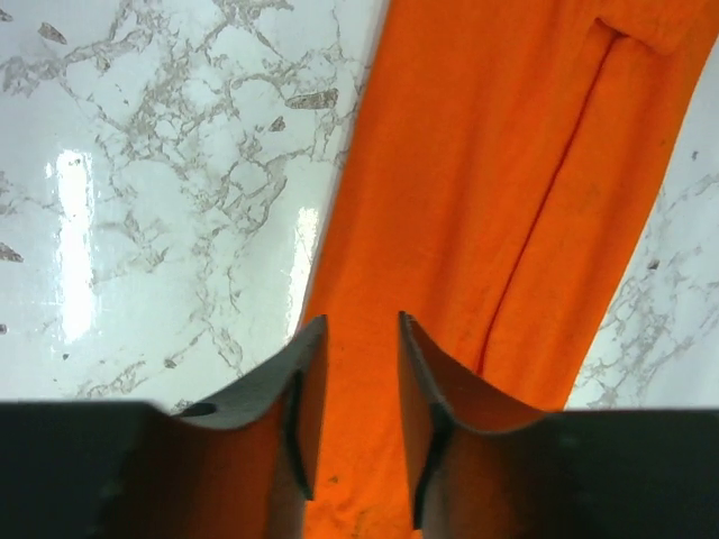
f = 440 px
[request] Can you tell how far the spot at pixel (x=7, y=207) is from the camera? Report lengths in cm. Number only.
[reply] 17.7
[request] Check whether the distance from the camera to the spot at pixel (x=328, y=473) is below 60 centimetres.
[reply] Yes.
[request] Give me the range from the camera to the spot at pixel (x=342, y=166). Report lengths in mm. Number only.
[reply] 225
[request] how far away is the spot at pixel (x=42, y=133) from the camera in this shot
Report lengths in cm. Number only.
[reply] 17.5
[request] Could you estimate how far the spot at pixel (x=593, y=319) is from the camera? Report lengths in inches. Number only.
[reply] 12.0
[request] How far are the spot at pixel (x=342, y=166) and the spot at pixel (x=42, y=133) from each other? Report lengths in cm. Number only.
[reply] 12.8
